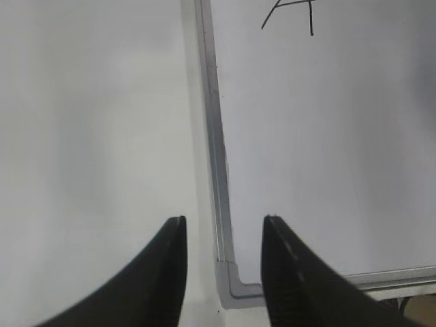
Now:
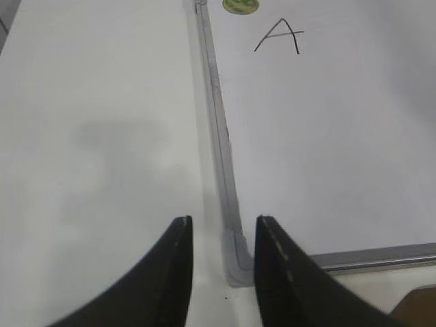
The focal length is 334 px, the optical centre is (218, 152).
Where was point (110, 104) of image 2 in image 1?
[96, 104]
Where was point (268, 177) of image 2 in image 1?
[263, 199]
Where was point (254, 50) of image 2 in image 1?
[261, 27]
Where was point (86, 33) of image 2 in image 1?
out of view
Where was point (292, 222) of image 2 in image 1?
hidden
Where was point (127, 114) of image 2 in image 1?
[116, 117]
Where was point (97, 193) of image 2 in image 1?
[94, 213]
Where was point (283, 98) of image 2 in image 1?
[287, 100]
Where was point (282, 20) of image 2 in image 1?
out of view
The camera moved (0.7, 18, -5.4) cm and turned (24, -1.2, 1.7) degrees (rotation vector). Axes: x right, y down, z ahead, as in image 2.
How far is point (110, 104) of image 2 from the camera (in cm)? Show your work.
Same point in image 1: (96, 104)
Lens distortion: small
With the camera's turn undone = (96, 104) rotated by (-24, 1.2, -1.7) degrees = (101, 250)
Shift in y = 250 - 104 = 146 px
Pixels from centre = 250 - 152 = 98 px
Depth = (focal length * move down - pixels from centre * move ahead) / shift = (334 * 18 - 98 * (-5.4)) / 146 = (6012 - (-529.2)) / 146 = 6541.2 / 146 = 44.8 cm
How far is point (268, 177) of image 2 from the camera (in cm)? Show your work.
Same point in image 1: (263, 199)
Lens distortion: small
With the camera's turn undone = (263, 199) rotated by (-24, 1.2, -1.7) degrees = (282, 359)
Shift in y = 359 - 177 = 182 px
Pixels from centre = 359 - 152 = 207 px
Depth = (focal length * move down - pixels from centre * move ahead) / shift = (334 * 18 - 207 * (-5.4)) / 182 = (6012 - (-1117.8)) / 182 = 7129.8 / 182 = 39.2 cm
